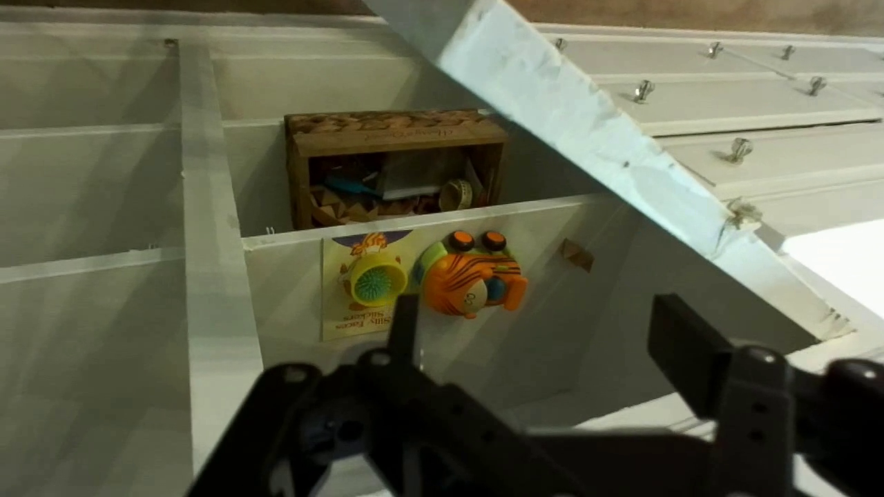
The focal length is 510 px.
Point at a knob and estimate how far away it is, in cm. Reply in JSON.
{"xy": [646, 87], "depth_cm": 78.9}
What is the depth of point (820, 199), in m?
0.649
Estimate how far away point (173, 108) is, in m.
0.870
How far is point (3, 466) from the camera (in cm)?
50.9
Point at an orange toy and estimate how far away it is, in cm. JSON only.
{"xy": [467, 277], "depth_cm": 53.1}
